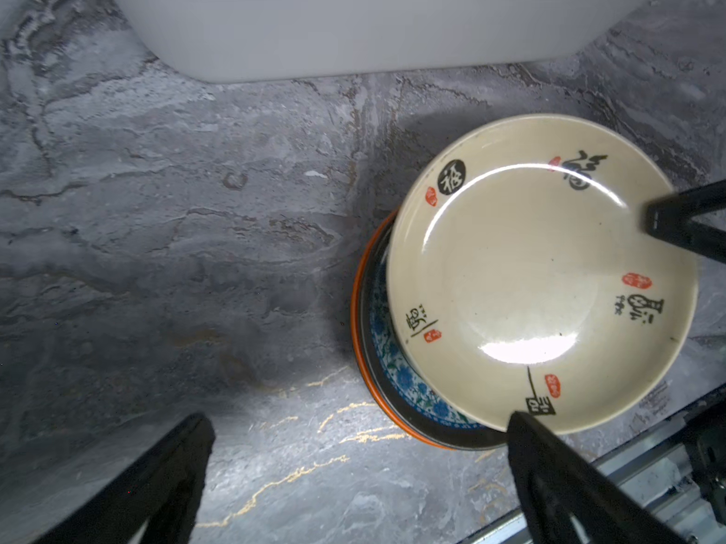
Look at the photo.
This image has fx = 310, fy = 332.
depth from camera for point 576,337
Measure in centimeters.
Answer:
Somewhere near 18.1 centimeters.
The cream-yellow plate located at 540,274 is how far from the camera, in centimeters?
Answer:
It's roughly 18.2 centimeters from the lens.
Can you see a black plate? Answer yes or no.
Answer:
yes
